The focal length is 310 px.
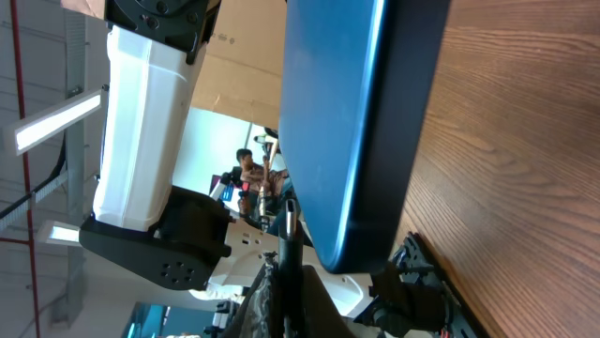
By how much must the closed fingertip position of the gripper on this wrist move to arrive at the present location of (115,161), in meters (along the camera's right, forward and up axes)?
(-0.149, 0.154, 0.040)

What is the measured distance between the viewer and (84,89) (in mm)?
3256

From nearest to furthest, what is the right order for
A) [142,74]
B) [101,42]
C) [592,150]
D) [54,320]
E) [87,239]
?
[142,74] < [87,239] < [592,150] < [101,42] < [54,320]

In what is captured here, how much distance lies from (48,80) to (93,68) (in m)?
0.425

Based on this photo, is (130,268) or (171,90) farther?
(130,268)

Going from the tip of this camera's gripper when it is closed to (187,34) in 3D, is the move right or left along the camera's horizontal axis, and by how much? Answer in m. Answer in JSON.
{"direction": "left", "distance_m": 0.072}

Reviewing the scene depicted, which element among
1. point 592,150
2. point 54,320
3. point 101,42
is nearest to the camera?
point 592,150

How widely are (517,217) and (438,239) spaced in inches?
5.75

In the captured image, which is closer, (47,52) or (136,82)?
(136,82)

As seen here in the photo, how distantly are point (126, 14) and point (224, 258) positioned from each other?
235mm

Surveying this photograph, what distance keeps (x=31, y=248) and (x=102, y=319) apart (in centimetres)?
126.6

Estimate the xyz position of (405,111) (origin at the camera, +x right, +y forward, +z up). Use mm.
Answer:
(12, 34, 6)

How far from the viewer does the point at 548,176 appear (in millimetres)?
359

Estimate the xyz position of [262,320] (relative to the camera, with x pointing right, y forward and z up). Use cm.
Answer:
(-0.7, 6.0, -3.0)

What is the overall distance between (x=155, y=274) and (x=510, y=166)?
0.459m

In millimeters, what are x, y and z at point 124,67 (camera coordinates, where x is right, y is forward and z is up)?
(-119, 208, 69)

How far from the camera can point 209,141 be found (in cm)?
353.7

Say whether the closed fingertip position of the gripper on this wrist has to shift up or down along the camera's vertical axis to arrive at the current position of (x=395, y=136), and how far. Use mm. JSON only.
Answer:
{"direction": "up", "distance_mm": 38}

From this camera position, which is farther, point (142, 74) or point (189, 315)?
point (189, 315)

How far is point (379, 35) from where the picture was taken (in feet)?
0.103

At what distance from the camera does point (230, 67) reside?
804 mm

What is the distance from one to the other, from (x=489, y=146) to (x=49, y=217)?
14.445ft

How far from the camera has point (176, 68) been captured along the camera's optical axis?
21.0 cm

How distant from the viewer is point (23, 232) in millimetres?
3298

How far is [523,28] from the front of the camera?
44.3cm

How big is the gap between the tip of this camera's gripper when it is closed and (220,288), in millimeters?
268

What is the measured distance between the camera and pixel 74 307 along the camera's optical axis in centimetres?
396.2
